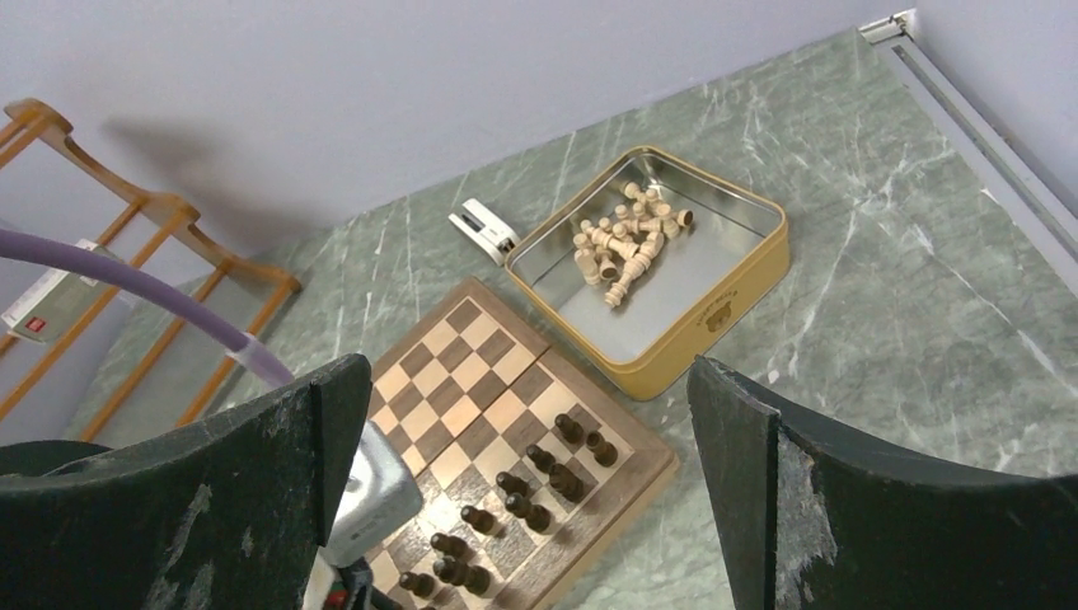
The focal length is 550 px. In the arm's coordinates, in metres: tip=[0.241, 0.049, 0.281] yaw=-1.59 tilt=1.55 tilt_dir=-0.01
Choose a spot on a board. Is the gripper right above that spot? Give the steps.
Board: pixel (464, 369)
Where the gripper would land: (706, 582)
Error right in the picture ≈ -0.180 m
Error up in the picture ≈ 0.186 m
Picture right, in the arm's axes = (cos(yaw), sin(yaw)) = (cos(-1.59), sin(-1.59)) = (-0.019, -1.000)
Picture up, in the arm's axes = (-sin(yaw), cos(yaw)) = (1.000, -0.019)
Move = error right · picture right + error up · picture up = -0.180 · (-0.019, -1.000) + 0.186 · (1.000, -0.019) = (0.189, 0.176) m
Goal = tip + move = (0.241, 0.049) + (0.189, 0.176) = (0.430, 0.225) m
Length of the move = √(0.189² + 0.176²) = 0.258 m
Lined up (within 0.02 m)? 0.258 ≥ 0.02, so no
